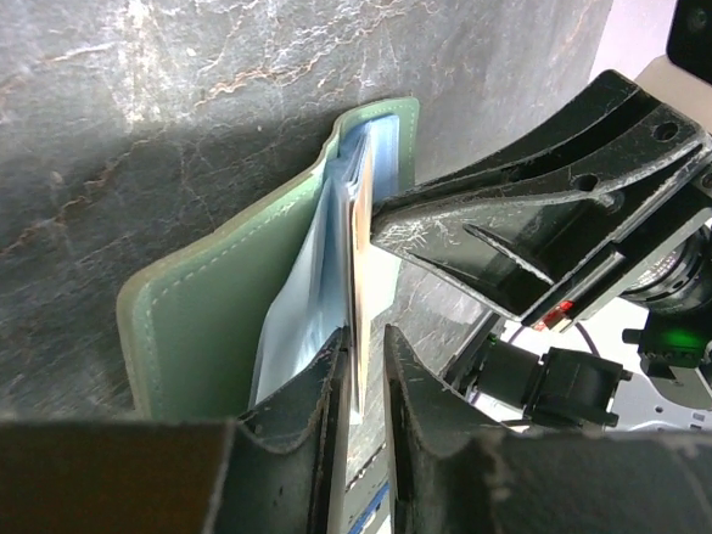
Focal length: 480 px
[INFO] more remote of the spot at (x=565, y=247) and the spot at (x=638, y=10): spot at (x=638, y=10)
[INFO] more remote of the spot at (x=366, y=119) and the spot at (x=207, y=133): spot at (x=366, y=119)
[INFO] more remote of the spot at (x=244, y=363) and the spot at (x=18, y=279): spot at (x=244, y=363)
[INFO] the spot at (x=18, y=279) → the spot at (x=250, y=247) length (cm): 6
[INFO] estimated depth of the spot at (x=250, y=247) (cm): 14
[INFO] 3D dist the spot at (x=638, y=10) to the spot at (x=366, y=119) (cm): 59
